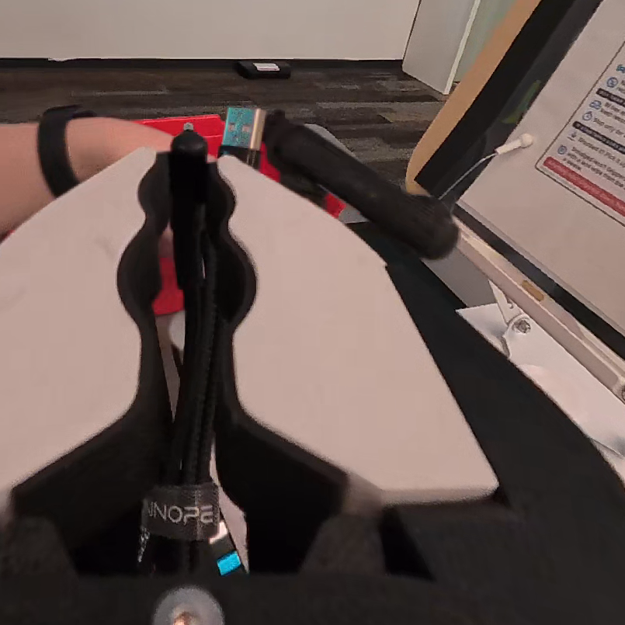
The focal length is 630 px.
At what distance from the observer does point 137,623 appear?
0.179ft

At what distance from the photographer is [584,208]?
46.6 cm

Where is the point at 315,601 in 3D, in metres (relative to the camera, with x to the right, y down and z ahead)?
(-0.001, 0.023, 0.059)

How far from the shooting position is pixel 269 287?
0.300 feet

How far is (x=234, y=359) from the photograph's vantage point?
0.081 m

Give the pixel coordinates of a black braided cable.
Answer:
(198, 334)

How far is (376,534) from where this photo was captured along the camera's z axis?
0.068m

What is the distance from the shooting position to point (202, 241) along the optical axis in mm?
135

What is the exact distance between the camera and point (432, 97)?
3460 millimetres

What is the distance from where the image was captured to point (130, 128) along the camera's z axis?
14.64 inches

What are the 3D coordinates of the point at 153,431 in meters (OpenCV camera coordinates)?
(-0.021, 0.014, 0.079)
